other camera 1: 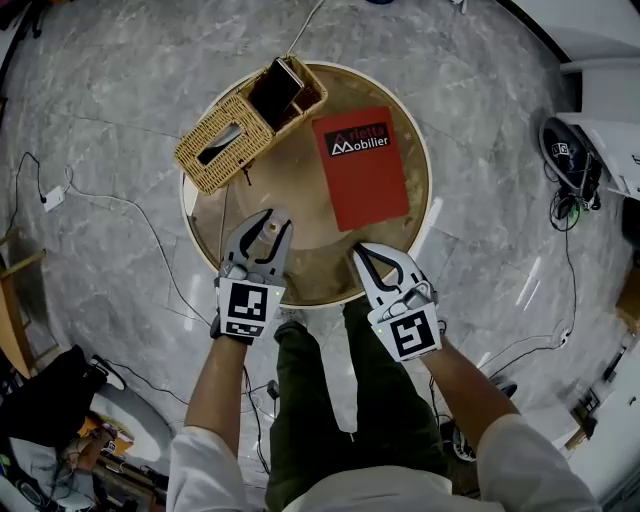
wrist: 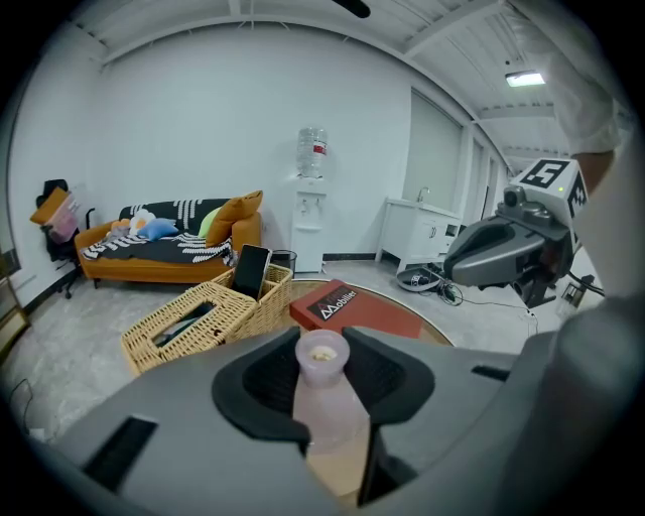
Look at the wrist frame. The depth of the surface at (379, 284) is 138.4 centimetres.
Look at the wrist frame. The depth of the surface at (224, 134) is 103.2 centimetres.
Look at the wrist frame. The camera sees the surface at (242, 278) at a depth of 28.5 centimetres.
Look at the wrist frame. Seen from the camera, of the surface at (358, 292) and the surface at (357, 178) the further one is the surface at (357, 178).
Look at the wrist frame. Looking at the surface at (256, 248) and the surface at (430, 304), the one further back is the surface at (430, 304).
